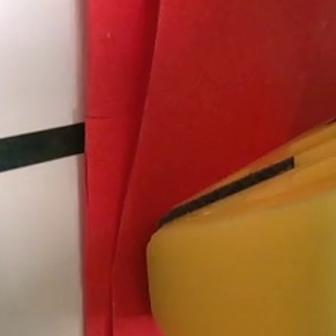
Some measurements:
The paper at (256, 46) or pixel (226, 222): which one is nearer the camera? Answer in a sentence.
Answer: Pixel (226, 222) is closer to the camera.
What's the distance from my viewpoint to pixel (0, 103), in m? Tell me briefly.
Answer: 0.076 metres.
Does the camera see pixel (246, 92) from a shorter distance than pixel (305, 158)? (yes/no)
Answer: no
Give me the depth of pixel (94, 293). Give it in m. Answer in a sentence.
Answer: Its depth is about 0.082 metres.
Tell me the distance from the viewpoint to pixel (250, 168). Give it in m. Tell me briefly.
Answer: Roughly 0.090 metres.
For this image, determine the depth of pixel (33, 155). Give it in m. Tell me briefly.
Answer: 0.078 metres from the camera.
